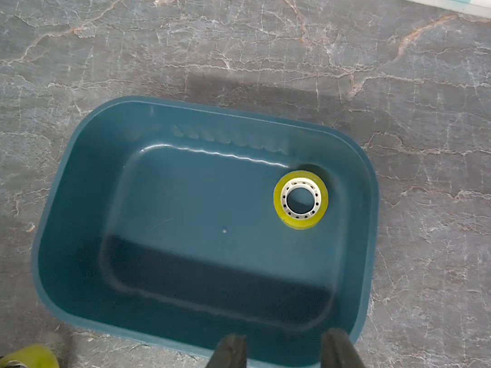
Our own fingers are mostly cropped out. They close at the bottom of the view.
* **fingertips → the teal-blue storage box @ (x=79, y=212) (centimeters):** 24.3
